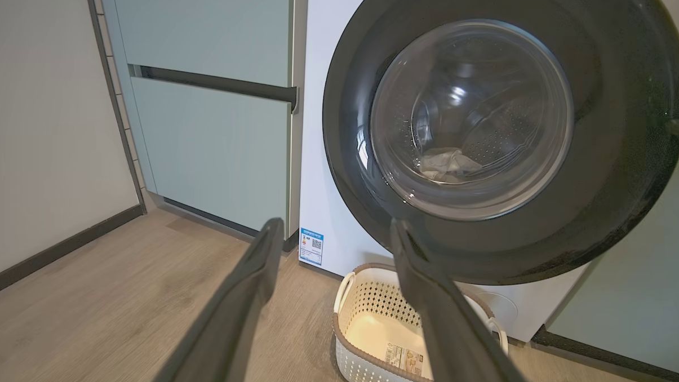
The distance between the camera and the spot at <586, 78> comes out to 14 inches.
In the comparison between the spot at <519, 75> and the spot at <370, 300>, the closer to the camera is the spot at <519, 75>.
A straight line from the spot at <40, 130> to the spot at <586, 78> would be 46 inches long.
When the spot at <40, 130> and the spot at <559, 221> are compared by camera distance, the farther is the spot at <40, 130>.
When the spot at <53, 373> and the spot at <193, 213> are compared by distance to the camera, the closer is the spot at <53, 373>.
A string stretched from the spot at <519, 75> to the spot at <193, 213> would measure 43 inches.
